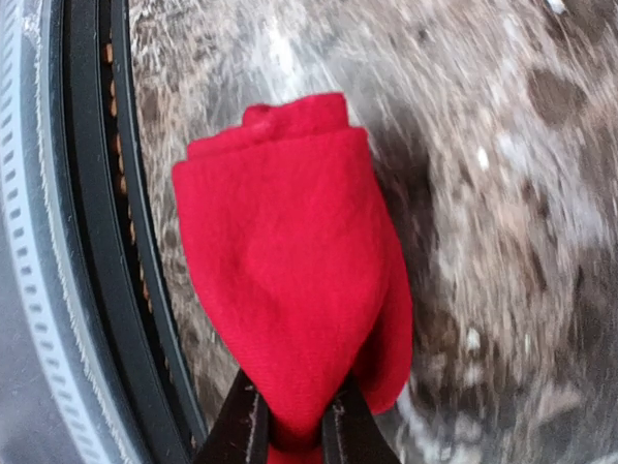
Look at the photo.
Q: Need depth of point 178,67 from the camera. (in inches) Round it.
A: roughly 4 in
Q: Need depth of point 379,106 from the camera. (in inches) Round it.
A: roughly 3 in
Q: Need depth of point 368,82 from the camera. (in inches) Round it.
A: roughly 3 in
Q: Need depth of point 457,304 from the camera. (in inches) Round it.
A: roughly 3 in
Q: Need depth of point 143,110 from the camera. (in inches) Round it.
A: roughly 4 in
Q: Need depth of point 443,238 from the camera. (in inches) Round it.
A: roughly 3 in
